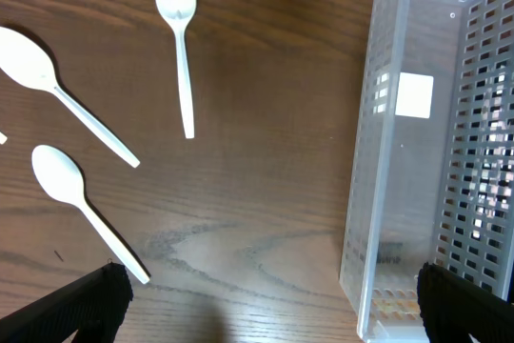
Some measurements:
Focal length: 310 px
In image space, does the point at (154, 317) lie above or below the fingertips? Below
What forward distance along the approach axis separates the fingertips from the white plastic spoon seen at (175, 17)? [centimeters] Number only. 26.0
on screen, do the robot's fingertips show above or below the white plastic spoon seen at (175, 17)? Below
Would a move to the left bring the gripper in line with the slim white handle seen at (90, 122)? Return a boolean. True
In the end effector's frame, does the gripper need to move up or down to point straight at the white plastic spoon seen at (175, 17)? up
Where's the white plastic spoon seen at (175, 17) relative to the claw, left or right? left
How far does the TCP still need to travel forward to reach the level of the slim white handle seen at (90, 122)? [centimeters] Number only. 21.6
